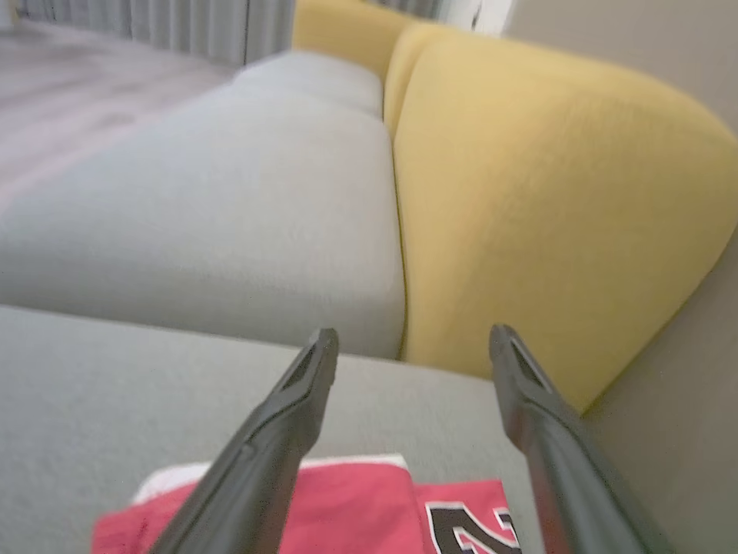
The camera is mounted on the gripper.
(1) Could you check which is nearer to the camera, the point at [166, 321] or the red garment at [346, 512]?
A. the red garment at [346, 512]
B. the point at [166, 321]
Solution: A. the red garment at [346, 512]
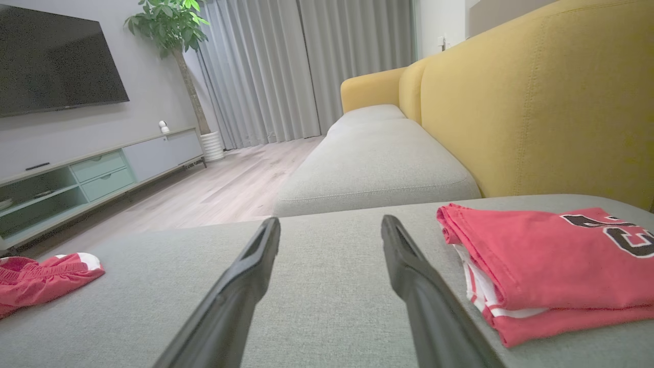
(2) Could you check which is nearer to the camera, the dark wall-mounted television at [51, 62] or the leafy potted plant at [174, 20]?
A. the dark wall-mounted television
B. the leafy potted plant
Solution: A. the dark wall-mounted television
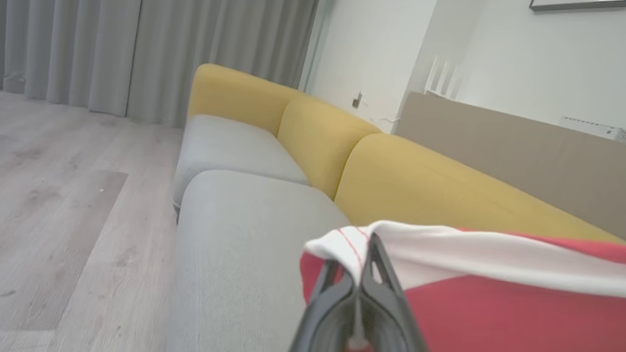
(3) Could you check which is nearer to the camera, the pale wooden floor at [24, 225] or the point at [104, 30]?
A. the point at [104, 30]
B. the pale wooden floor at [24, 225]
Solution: B. the pale wooden floor at [24, 225]
